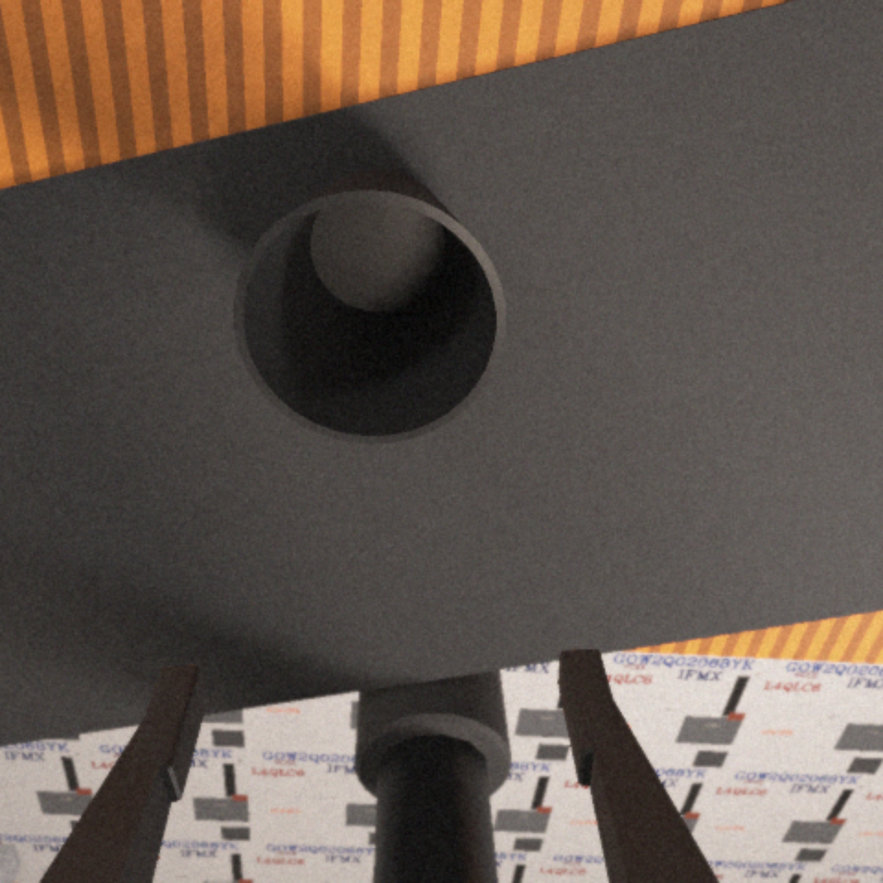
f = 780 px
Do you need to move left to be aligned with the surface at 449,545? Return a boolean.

false

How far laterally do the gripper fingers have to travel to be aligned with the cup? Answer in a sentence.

Measured sideways from the fingers, the position of the cup is 1.0 centimetres left.

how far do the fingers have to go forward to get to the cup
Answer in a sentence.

The fingertips would come level with the cup after a forward move of 20.0 centimetres.

